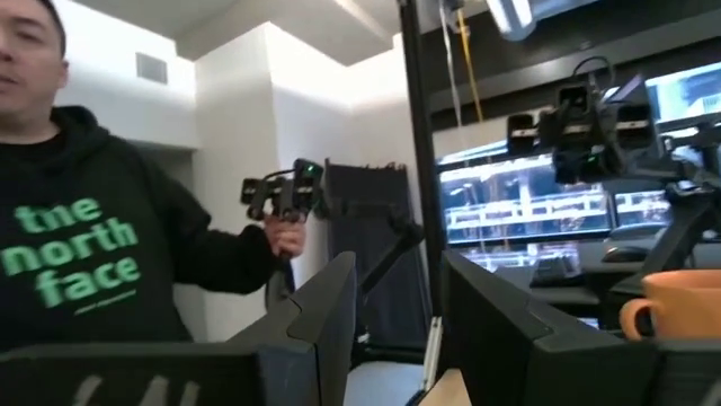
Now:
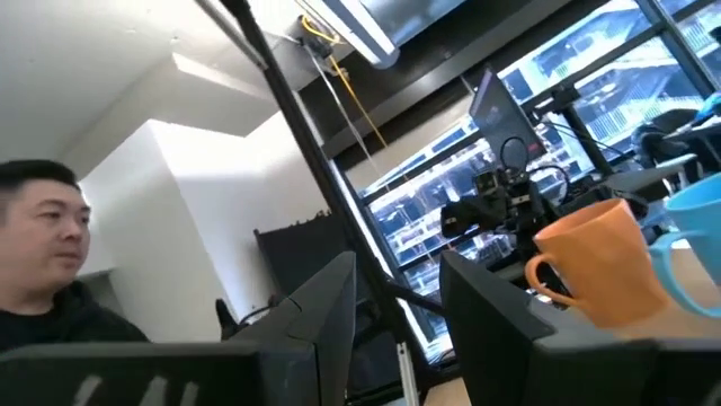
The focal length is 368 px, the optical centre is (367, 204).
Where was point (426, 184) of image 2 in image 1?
[502, 173]
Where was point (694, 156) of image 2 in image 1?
out of view
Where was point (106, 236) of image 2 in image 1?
[200, 118]
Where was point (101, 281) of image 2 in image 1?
[183, 156]
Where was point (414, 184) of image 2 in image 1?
[492, 169]
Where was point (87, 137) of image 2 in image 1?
[210, 22]
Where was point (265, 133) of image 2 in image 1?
[366, 70]
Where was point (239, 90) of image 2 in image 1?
[358, 19]
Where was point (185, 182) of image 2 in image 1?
[280, 93]
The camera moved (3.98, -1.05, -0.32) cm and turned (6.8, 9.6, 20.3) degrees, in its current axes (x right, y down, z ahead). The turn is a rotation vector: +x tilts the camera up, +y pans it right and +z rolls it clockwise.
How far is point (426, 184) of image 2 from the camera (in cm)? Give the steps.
Same point in image 1: (502, 173)
Lens distortion: small
With the camera's turn undone = (502, 173) rotated by (-6.8, -9.6, -20.3) degrees = (425, 184)
Parallax in x = 425 - 426 = -1 px, too small to triangulate
Depth ≈ 393.1 cm
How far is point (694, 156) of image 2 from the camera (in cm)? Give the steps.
Same point in image 1: out of view, so can't triangulate
Depth ≈ 269.8 cm
